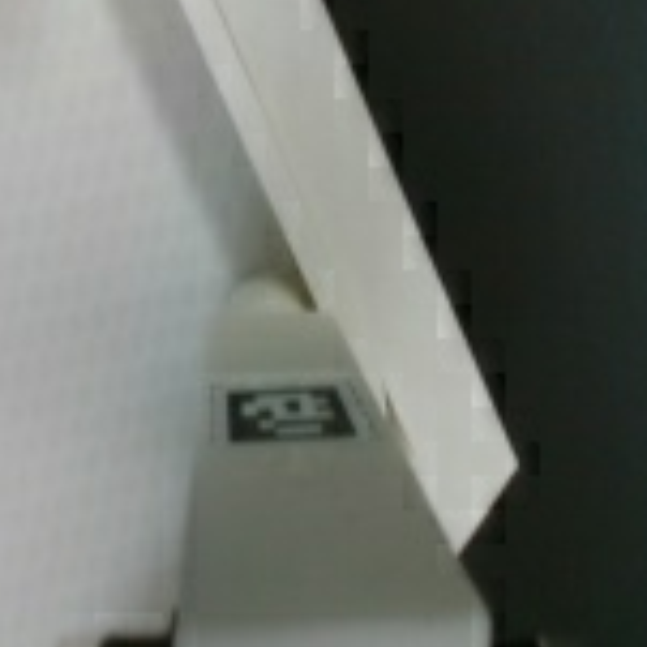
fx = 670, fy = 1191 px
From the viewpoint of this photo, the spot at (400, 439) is 17.6 centimeters away.
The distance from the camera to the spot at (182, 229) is 19.0 centimeters.
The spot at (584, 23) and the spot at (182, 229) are 12.1 centimeters apart.
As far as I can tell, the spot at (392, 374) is 17.4 centimeters from the camera.
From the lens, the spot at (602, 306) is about 21.2 centimeters away.
